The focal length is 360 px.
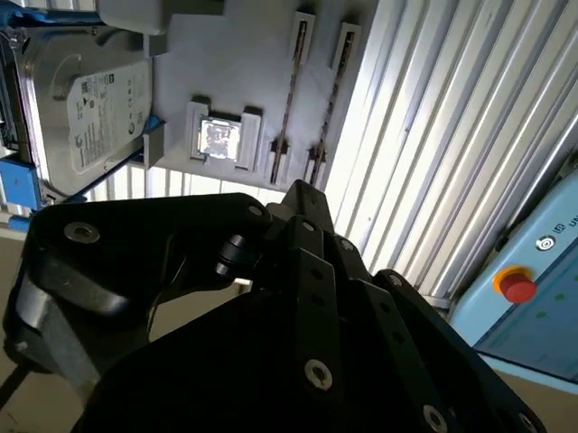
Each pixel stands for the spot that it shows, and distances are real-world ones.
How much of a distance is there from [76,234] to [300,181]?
100mm

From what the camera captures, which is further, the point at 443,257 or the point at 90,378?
the point at 443,257

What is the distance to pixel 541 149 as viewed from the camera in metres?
0.329

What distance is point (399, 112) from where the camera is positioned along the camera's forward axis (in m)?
0.319

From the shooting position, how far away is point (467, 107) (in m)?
0.313

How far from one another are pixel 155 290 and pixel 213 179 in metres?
0.286

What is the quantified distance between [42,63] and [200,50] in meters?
0.140

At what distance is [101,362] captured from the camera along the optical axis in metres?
0.065

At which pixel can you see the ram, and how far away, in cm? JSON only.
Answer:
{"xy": [288, 95], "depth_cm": 30.8}

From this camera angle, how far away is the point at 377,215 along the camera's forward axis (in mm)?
372

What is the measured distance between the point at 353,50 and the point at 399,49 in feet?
0.157

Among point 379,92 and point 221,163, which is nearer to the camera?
point 379,92

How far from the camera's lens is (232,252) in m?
0.105

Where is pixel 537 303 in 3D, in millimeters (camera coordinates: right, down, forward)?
(265, 93, 375)

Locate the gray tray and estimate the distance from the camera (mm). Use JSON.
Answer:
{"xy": [236, 63], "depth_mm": 298}

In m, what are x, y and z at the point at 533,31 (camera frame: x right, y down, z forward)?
(0.196, -0.148, 0.282)

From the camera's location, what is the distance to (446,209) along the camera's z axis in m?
0.365

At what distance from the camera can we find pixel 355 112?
12.60 inches

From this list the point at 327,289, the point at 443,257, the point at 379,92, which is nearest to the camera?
the point at 327,289
